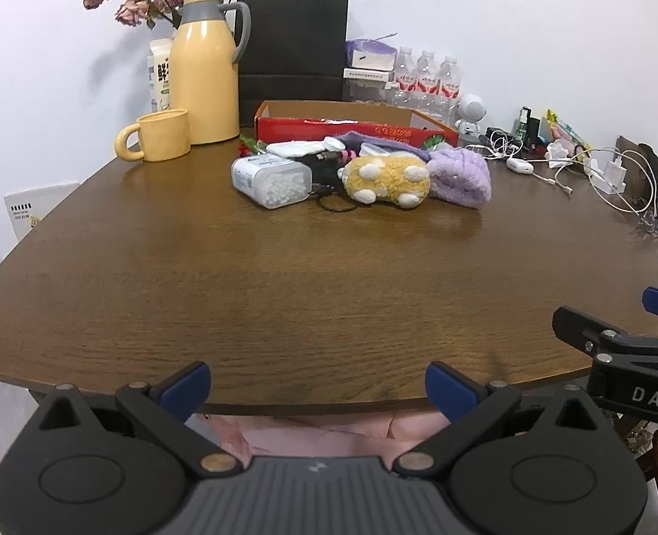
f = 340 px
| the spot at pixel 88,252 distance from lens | 28 centimetres |
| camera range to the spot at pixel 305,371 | 20 centimetres |
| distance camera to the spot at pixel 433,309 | 25 centimetres |
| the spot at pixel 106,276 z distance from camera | 25 centimetres |
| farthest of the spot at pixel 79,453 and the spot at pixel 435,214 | The spot at pixel 435,214 |
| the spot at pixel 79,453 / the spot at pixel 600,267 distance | 49 centimetres |
